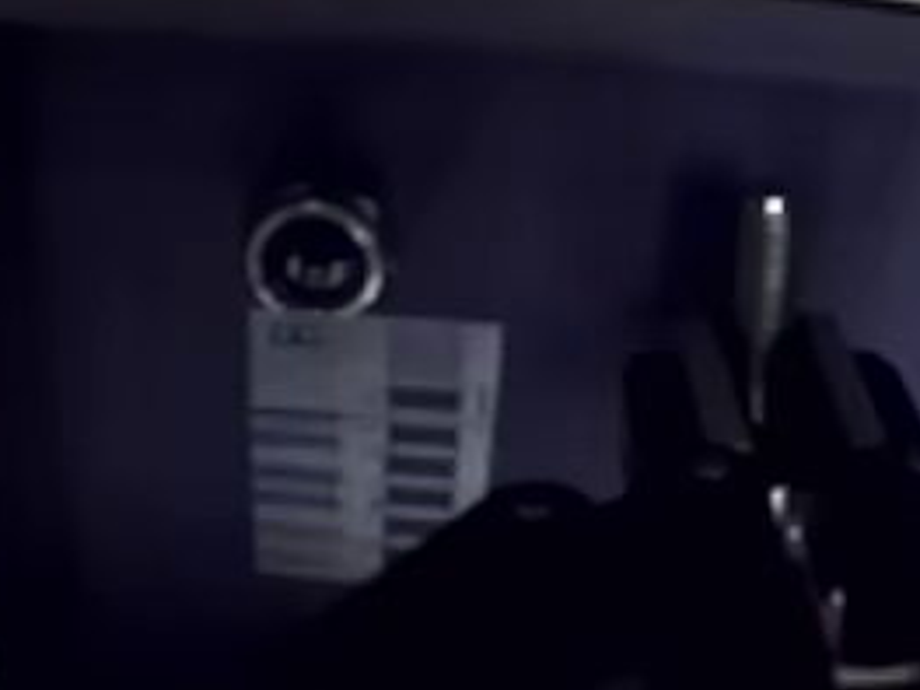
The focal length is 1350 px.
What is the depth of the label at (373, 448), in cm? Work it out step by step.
Real size: about 3.6 cm
Opposite edges: (249, 444), (486, 452)
Apparent size = sqrt((486 - 249)^2 + (452 - 444)^2) = 237 px
Depth = focal length * real size / apparent size = 1350 * 3.6 / 237 = 20.5 cm
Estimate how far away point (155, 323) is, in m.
0.188
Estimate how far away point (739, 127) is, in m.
0.175
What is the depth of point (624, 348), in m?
0.190
